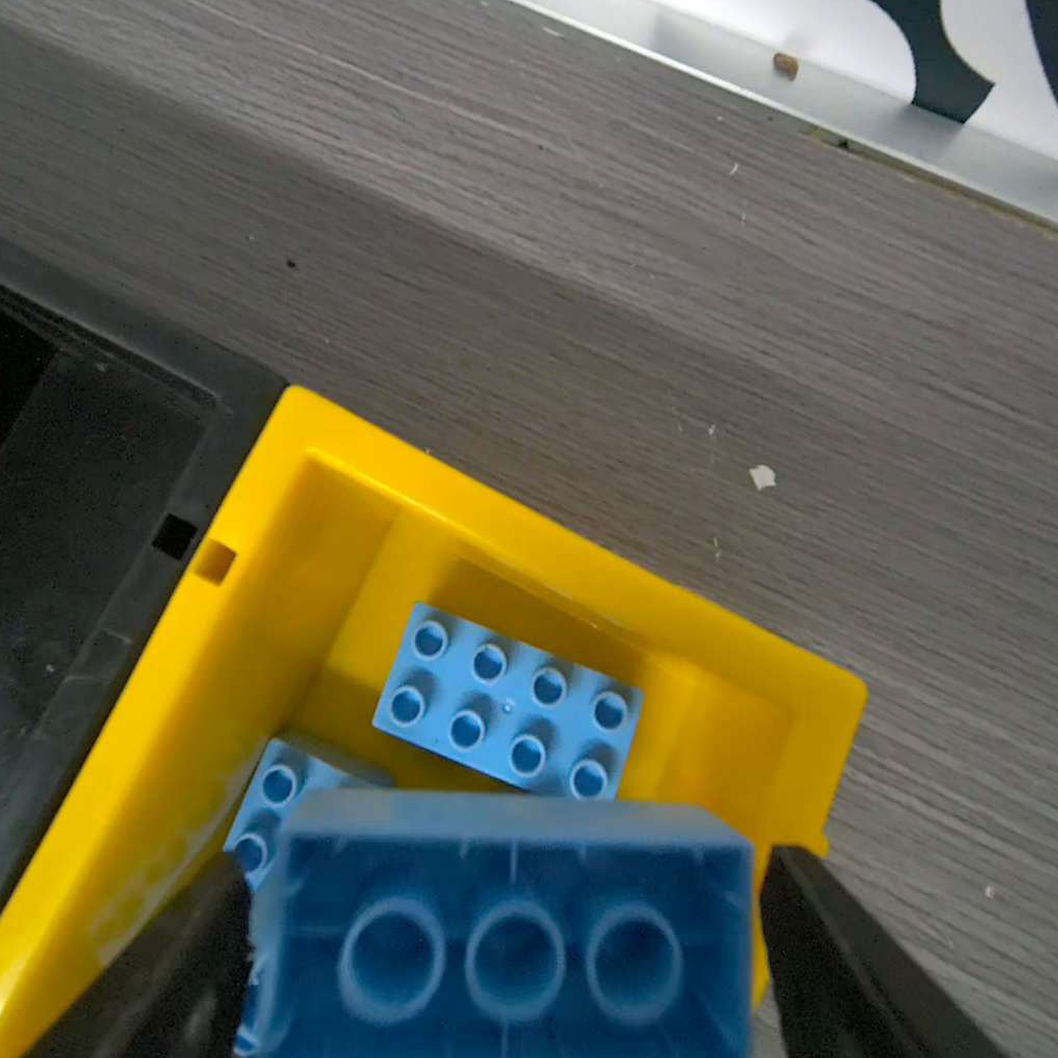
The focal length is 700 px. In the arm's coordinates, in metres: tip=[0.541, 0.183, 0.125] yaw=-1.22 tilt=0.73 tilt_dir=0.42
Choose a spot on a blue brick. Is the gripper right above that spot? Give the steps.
Blue brick: at (518, 714)
Spot straight below the gripper: (530, 793)
Gap right in the image ≈ -0.002 m
Gap up in the image ≈ 0.017 m
Image right, in the arm's axes = (cos(yaw), sin(yaw)) = (cos(-1.22), sin(-1.22)) = (0.344, -0.939)
Image up, in the arm's axes = (-sin(yaw), cos(yaw)) = (0.939, 0.344)
Move = gap right × image right + gap up × image up = -0.002 × (0.344, -0.939) + 0.017 × (0.939, 0.344) = (0.015, 0.008) m
Target = tip + move = (0.541, 0.183) + (0.015, 0.008) = (0.556, 0.191) m
Length of the move = √(0.015² + 0.008²) = 0.017 m
Lined up (within 0.02 m)? 0.017 < 0.02, so yes
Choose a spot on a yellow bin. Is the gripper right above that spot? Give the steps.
Yellow bin: at (297, 667)
Spot straight below the gripper: (530, 793)
Gap right in the image ≈ -0.058 m
Gap up in the image ≈ 0.029 m
Image right, in the arm's axes = (cos(yaw), sin(yaw)) = (cos(-1.22), sin(-1.22)) = (0.344, -0.939)
Image up, in the arm's axes = (-sin(yaw), cos(yaw)) = (0.939, 0.344)
Move = gap right × image right + gap up × image up = -0.058 × (0.344, -0.939) + 0.029 × (0.939, 0.344) = (0.007, 0.064) m
Target = tip + move = (0.541, 0.183) + (0.007, 0.064) = (0.548, 0.247) m
Length of the move = √(0.007² + 0.064²) = 0.064 m
Lined up (within 0.02 m)? 0.064 ≥ 0.02, so no
